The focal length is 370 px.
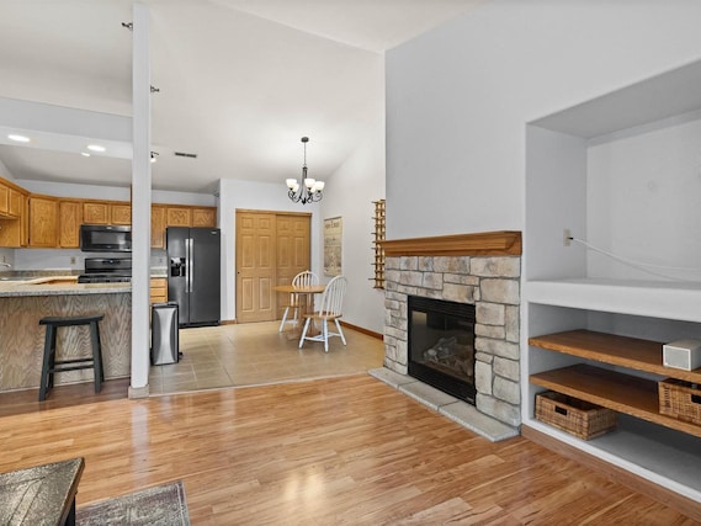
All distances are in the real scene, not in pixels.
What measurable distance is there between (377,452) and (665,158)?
234cm

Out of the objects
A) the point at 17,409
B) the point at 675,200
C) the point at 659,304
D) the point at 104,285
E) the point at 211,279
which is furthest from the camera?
the point at 211,279

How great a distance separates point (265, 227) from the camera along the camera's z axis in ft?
21.2

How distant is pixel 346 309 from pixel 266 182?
8.57ft

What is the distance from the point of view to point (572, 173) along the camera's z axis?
8.25 ft

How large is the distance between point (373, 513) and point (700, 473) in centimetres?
152

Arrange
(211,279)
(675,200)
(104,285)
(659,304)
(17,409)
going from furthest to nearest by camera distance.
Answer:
1. (211,279)
2. (104,285)
3. (17,409)
4. (675,200)
5. (659,304)

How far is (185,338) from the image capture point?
5.03 m

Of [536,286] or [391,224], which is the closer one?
[536,286]

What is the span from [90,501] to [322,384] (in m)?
1.84

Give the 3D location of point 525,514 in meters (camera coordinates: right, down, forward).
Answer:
(0.76, 1.10, 1.65)

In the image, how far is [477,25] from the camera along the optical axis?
266cm

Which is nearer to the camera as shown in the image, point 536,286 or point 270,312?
point 536,286

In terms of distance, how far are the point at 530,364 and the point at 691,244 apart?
1063mm

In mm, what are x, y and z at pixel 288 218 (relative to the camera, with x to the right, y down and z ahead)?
(-1132, -807, 6710)

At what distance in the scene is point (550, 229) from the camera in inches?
95.2

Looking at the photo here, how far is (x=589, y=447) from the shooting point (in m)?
2.04

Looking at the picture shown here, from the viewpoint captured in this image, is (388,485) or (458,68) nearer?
(388,485)

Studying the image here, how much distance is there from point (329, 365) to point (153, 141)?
3.79 m

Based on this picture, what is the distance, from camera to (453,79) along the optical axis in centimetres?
285

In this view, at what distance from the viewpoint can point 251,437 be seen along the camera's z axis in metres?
2.26

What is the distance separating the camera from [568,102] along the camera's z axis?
210cm

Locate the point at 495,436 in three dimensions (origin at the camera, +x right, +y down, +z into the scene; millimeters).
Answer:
(881, 1058, 2295)
